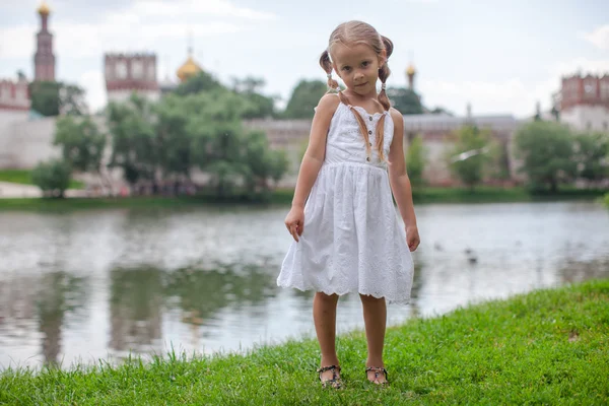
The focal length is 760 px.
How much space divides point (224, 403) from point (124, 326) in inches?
204

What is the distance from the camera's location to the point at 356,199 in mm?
3176

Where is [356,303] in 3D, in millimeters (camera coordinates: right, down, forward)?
(618, 1193, 9008)

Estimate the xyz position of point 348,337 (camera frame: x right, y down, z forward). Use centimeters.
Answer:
(28, 84, 478)

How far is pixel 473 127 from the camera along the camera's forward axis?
48.0 meters

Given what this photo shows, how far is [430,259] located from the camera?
14.1 meters

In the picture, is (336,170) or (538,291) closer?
(336,170)

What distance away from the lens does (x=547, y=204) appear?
119ft

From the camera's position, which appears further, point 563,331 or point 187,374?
point 563,331

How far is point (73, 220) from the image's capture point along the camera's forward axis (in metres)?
26.3

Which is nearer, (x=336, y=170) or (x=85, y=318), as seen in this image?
(x=336, y=170)

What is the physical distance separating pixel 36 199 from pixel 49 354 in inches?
1211

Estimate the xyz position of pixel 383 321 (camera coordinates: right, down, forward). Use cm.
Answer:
(34, 51, 329)

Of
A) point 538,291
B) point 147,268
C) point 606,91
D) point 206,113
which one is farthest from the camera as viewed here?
point 606,91

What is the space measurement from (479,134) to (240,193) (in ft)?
58.4

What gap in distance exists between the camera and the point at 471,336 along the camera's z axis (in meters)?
4.15

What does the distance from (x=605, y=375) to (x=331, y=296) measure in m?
1.15

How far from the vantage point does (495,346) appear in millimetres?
3840

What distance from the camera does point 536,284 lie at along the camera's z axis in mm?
10250

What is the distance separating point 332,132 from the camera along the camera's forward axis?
3.31m

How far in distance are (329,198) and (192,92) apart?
52.2m

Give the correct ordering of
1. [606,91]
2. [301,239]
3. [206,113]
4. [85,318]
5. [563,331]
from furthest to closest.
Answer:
[606,91] > [206,113] > [85,318] > [563,331] > [301,239]

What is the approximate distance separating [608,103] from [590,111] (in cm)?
140
